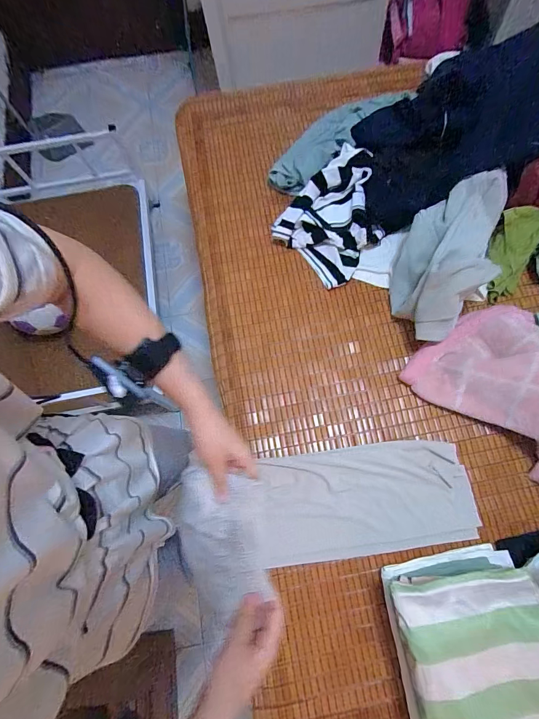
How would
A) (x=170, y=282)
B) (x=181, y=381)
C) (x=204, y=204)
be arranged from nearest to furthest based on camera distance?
1. (x=181, y=381)
2. (x=204, y=204)
3. (x=170, y=282)

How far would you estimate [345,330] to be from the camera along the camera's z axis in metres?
0.862

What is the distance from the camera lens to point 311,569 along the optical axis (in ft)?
2.239

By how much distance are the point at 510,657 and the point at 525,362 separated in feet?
1.769

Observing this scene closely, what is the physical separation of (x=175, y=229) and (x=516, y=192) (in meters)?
1.335

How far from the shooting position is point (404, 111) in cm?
98.3

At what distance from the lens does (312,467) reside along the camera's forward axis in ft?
2.436

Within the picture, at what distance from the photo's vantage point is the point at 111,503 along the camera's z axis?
44.2 cm

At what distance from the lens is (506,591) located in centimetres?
51.7

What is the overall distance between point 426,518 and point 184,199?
1.675 m

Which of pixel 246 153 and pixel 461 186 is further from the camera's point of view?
pixel 246 153

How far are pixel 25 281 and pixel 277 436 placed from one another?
0.595 m

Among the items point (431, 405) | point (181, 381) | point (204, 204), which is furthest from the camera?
point (204, 204)

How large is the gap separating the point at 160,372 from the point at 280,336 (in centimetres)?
50.6

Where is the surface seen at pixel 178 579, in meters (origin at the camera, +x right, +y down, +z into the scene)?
(-0.155, 0.387, 0.581)

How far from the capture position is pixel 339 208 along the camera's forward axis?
94.1 cm

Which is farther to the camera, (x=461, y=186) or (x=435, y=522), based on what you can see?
(x=461, y=186)

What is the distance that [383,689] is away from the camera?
1.960 ft

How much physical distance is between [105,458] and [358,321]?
0.642m

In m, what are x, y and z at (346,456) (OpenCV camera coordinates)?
(0.179, 0.223, 0.742)

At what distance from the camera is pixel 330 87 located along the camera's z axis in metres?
1.204

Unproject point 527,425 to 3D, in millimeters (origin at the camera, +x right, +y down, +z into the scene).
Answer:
(545, 141, 655)
